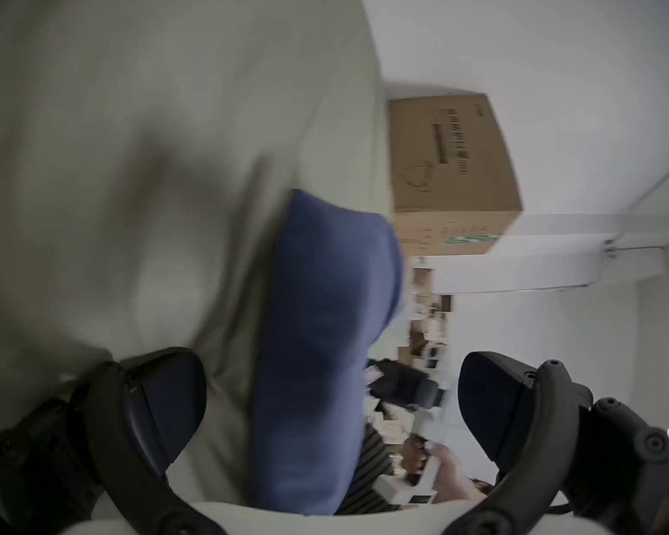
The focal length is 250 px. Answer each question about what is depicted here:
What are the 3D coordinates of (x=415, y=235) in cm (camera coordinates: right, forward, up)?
(34.8, 101.3, 13.3)

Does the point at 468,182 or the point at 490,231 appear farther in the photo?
the point at 490,231

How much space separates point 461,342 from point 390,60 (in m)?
3.268

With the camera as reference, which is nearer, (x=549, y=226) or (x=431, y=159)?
(x=431, y=159)

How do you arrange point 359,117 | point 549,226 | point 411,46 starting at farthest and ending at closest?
point 549,226 → point 411,46 → point 359,117

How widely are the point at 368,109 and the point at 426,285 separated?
1646mm

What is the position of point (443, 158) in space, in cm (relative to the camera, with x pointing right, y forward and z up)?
(41.0, 80.1, 39.8)

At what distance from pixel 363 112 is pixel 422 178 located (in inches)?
21.16

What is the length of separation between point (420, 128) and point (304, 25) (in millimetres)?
890

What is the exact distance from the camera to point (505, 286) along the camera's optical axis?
2731mm

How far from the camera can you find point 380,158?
1.859 feet

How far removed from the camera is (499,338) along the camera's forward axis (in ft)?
9.309

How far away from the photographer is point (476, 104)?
80.5 cm

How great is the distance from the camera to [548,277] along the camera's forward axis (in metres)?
2.545

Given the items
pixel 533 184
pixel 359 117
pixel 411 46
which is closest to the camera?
pixel 359 117

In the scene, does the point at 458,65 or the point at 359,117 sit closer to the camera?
the point at 359,117

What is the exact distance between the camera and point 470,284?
2.877m

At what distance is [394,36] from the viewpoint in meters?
0.625

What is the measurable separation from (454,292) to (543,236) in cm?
133.6

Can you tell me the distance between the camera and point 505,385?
0.059m

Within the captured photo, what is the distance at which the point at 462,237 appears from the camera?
3.202 feet

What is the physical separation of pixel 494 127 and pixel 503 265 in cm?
257.6

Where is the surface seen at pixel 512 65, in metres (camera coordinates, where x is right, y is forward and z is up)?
(0.757, 0.608, 0.819)
